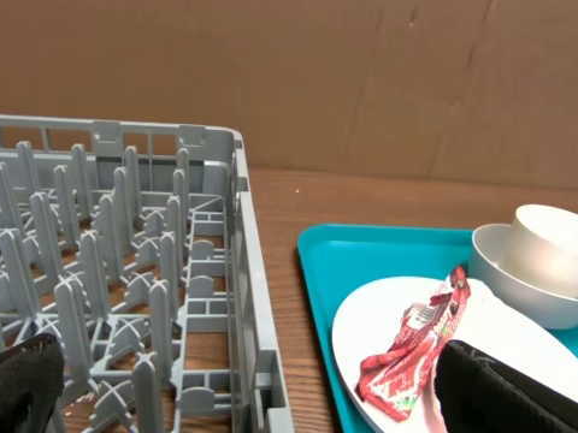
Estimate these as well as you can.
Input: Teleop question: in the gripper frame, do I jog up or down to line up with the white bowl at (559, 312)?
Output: In the gripper frame, the vertical direction toward the white bowl at (559, 312) is down.
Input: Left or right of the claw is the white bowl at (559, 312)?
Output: For alignment with the white bowl at (559, 312), the direction of travel is right.
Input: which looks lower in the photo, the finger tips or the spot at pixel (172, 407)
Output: The spot at pixel (172, 407) is lower in the photo.
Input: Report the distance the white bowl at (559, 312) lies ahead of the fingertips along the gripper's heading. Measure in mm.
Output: Depth-wise, along the approach, the white bowl at (559, 312) lies in front of the fingers by 186 mm.
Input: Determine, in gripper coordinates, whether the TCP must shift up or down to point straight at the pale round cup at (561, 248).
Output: In gripper coordinates, pointing straight at the pale round cup at (561, 248) requires the gripper to move down.
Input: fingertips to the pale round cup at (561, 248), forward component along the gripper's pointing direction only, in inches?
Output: The remaining forward travel before the fingers are even with the pale round cup at (561, 248) is 7.8 in.
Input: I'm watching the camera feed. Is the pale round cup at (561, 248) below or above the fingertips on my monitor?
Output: The pale round cup at (561, 248) appears above the fingertips in the photo.
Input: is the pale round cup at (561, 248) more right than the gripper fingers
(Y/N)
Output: Y
